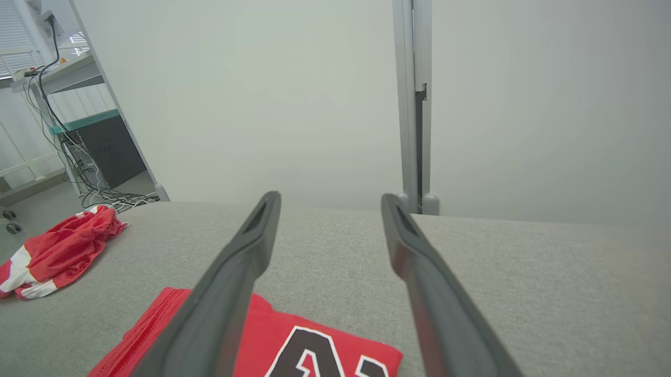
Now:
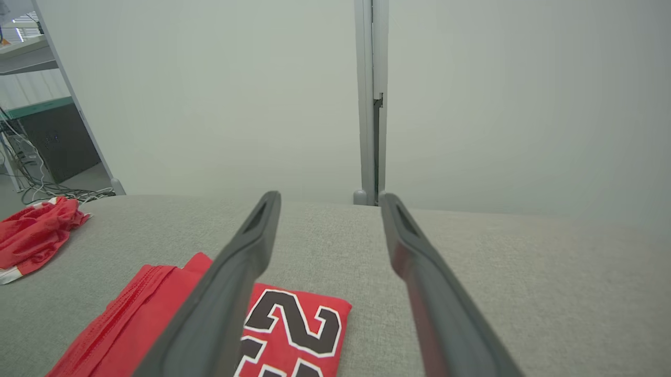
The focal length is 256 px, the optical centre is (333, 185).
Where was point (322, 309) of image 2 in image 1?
[364, 360]
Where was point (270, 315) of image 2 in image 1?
[300, 366]
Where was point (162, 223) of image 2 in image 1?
[193, 234]
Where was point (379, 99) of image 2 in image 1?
[422, 91]
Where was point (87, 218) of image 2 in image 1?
[124, 227]
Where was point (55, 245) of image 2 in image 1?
[91, 256]
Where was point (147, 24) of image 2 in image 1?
[180, 31]
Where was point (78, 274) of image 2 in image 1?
[107, 290]
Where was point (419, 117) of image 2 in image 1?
[470, 108]
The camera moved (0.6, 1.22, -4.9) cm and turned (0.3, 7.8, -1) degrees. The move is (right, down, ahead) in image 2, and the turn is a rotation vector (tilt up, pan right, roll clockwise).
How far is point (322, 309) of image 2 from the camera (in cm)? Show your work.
Same point in image 1: (364, 360)
Lens distortion: small
With the camera's turn undone = (364, 360) rotated by (-0.3, -7.8, 1) degrees = (326, 361)
Shift in y = 361 - 309 = 52 px
Pixels from centre = 361 - 185 = 176 px
Depth = (focal length · move down - pixels from centre · move ahead) / shift = (256 · 1.22 - 176 · (-4.9)) / 52 = (312.32 - (-862.4)) / 52 = 1174.72 / 52 = 22.6 cm
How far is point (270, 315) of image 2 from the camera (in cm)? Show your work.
Same point in image 1: (300, 366)
Lens distortion: small
With the camera's turn undone = (300, 366) rotated by (-0.3, -7.8, 1) degrees = (260, 372)
Shift in y = 372 - 315 = 57 px
Pixels from centre = 372 - 185 = 187 px
Depth = (focal length · move down - pixels from centre · move ahead) / shift = (256 · 1.22 - 187 · (-4.9)) / 57 = (312.32 - (-916.3)) / 57 = 1228.62 / 57 = 21.6 cm
